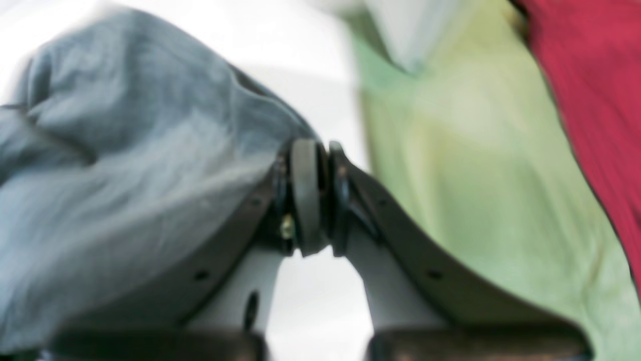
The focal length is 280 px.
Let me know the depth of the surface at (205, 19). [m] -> The z-distance from the camera to the surface at (205, 19) is 0.311 m.
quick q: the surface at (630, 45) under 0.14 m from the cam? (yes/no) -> no
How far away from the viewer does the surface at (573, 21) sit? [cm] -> The surface at (573, 21) lies at roughly 27.5 cm from the camera.
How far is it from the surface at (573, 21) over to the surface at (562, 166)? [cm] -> The surface at (573, 21) and the surface at (562, 166) sit about 16.4 cm from each other.
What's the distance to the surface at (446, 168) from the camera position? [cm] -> The surface at (446, 168) is at a depth of 23.8 cm.
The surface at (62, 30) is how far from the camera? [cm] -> The range from the camera to the surface at (62, 30) is 30.8 cm.
